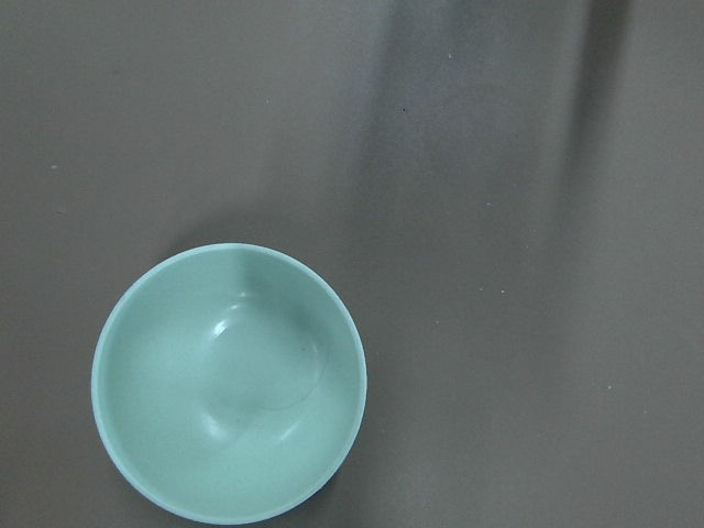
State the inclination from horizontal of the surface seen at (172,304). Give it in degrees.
60 degrees.

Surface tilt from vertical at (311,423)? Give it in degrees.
36 degrees.

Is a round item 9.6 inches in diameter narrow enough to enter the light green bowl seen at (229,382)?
Nope.

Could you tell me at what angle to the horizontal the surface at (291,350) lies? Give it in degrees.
3 degrees.

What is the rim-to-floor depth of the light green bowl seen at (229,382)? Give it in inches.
1.9 inches.

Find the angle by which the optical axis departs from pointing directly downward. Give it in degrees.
5 degrees.

